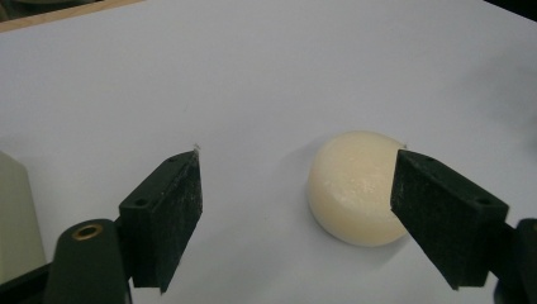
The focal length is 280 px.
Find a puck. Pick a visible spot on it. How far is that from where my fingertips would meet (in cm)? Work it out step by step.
Where the fingertips would meet: at (292, 170), depth ≈ 11.4 cm
Puck: at (357, 186), depth ≈ 14.6 cm
Forward = object depth - fingertip depth = 14.6 - 11.4 = 3.2 cm
Right of the fingertips ≈ 3.8 cm
Down from the fingertips ≈ 1.1 cm
Distance = √(forward² + right² + down²) = √(3.2² + 3.8² + 1.1²) = 5.1 cm
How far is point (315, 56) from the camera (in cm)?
27.1
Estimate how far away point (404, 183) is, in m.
0.091
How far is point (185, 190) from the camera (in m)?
0.084
